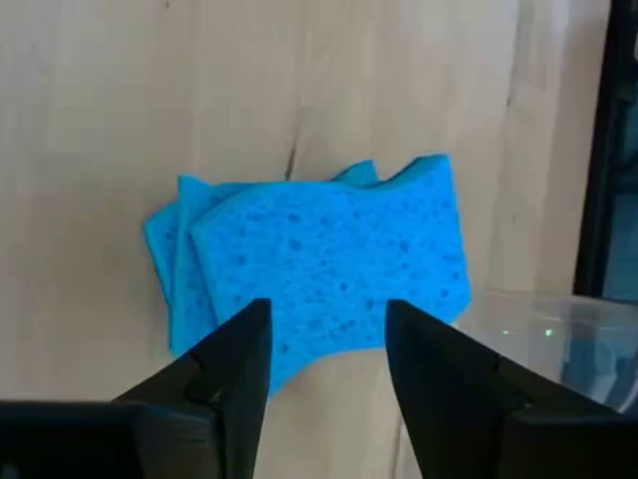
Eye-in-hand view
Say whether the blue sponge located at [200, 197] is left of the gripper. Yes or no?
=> yes
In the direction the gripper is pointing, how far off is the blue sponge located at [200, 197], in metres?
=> roughly 0.049 metres
